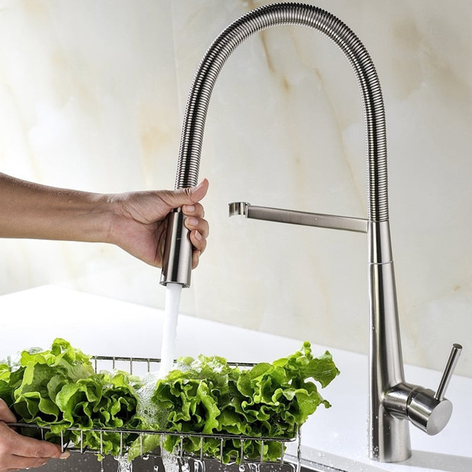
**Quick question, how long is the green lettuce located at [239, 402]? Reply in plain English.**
The span of the green lettuce located at [239, 402] along its longest direction is 0.23 m.

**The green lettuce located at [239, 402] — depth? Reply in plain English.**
From the lens, the green lettuce located at [239, 402] is about 1.23 m away.

